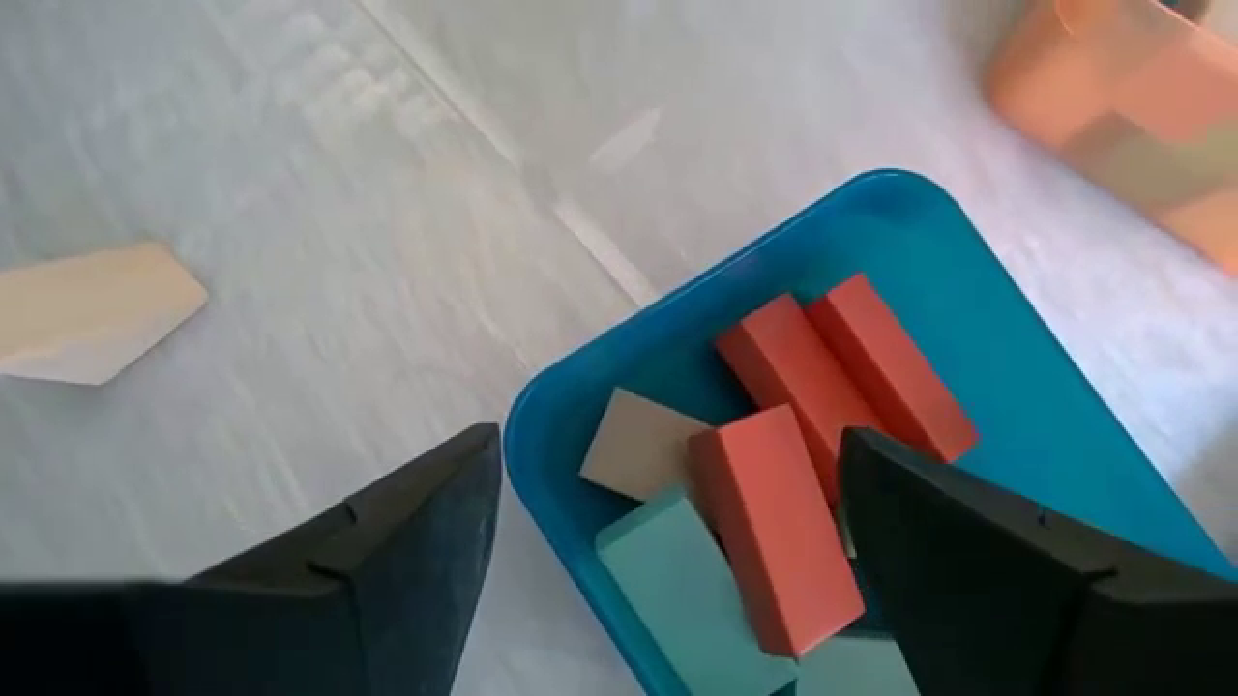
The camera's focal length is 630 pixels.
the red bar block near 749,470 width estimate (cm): 3
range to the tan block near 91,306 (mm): 182
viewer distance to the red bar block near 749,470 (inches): 6
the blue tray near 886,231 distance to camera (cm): 17
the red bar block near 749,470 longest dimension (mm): 60
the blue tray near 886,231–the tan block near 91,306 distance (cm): 23
